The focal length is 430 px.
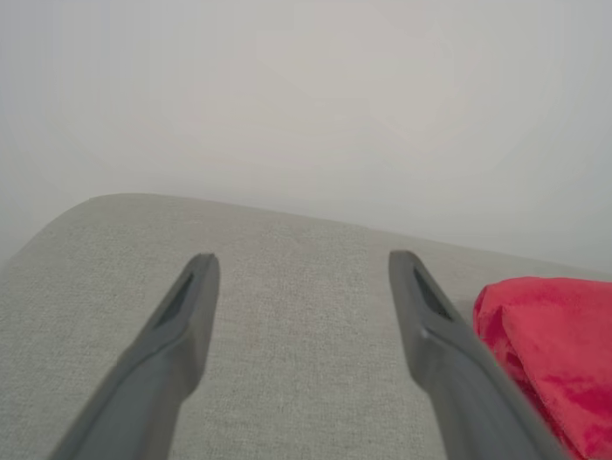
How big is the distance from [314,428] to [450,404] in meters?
0.247

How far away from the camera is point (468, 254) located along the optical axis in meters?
0.514

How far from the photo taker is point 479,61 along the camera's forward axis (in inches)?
22.42

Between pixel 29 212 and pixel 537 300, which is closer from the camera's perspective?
pixel 537 300

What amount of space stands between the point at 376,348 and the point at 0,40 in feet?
2.149

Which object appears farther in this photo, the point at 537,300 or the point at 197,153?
the point at 197,153

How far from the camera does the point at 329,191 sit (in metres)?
0.677

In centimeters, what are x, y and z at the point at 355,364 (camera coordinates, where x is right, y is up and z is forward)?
(3.9, -10.4, 34.2)

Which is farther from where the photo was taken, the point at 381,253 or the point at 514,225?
the point at 514,225

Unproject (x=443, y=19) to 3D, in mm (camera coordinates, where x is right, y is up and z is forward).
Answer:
(182, 277, 541)

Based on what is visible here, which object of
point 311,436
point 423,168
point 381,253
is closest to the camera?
point 311,436

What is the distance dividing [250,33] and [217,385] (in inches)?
17.56

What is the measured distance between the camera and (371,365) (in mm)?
342

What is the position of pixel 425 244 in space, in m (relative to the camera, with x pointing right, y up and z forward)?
(0.144, -0.017, 0.520)

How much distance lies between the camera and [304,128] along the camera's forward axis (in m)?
0.624

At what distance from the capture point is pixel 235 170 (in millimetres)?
666

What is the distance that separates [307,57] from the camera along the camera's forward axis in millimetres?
570

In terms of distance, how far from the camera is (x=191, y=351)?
8.2cm

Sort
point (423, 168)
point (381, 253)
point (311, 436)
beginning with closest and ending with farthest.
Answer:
point (311, 436) < point (381, 253) < point (423, 168)

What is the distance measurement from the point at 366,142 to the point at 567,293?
360 millimetres

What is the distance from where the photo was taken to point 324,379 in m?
0.327

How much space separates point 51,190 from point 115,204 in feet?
0.916

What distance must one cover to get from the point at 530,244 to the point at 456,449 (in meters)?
0.748
